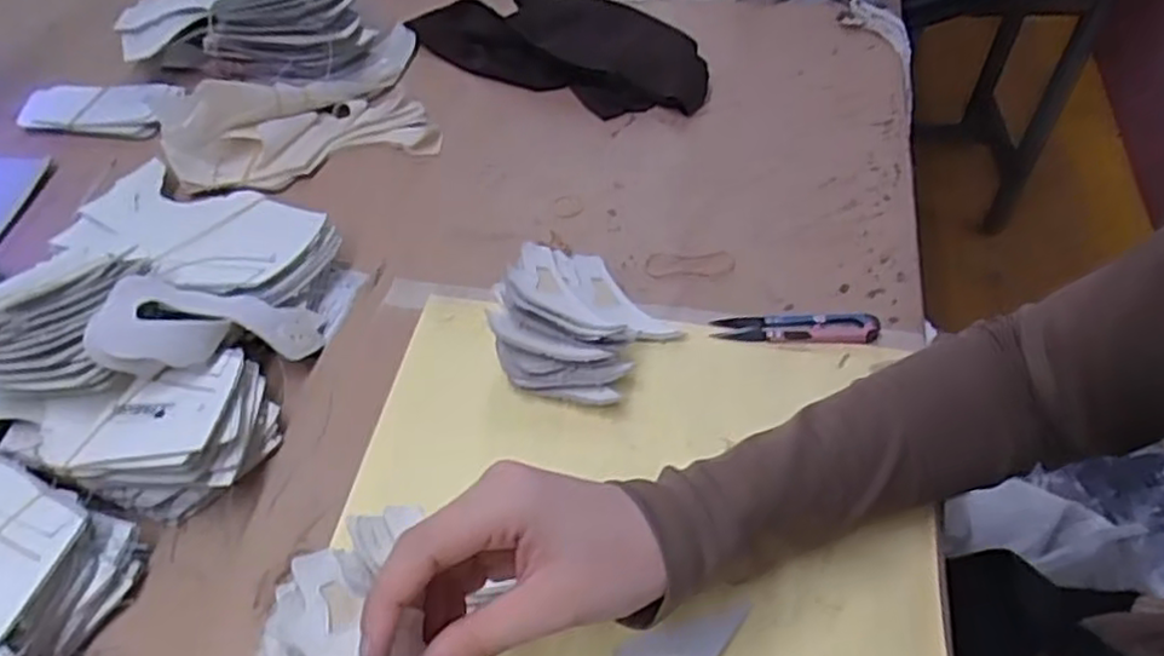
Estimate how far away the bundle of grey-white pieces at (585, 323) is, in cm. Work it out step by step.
Opposite edges: (494, 287), (621, 398)
Real size ≈ 10.3 cm
Size in the image = √((621 - 494)² + (398 - 287)²) = 169 px
Focal length ≈ 810 px
Distance from the camera = focal length · real size / size in the image = 810 · 10.3 / 169 = 49.4 cm
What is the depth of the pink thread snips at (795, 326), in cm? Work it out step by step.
Opposite edges: (711, 325), (881, 325)
Real size ≈ 10.7 cm
Size in the image = 881 - 711 = 170 px
Distance from the camera = focal length · real size / size in the image = 810 · 10.7 / 170 = 51.0 cm
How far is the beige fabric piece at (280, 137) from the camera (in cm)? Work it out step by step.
Opposite edges: (158, 142), (440, 131)
Real size ≈ 21.6 cm
Size in the image = √((440 - 158)² + (142 - 131)²) = 282 px
Distance from the camera = focal length · real size / size in the image = 810 · 21.6 / 282 = 62.0 cm
